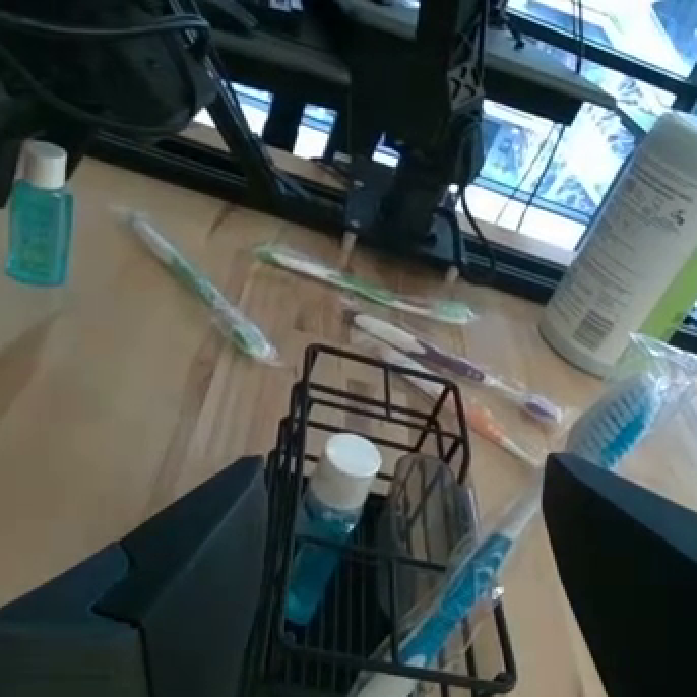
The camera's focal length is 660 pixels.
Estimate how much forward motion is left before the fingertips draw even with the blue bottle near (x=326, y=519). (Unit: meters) 0.12 m
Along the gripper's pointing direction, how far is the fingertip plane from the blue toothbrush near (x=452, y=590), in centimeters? 8 cm
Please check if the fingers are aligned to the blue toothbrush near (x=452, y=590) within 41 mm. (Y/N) N
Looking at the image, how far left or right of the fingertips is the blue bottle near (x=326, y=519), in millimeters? 22 mm left
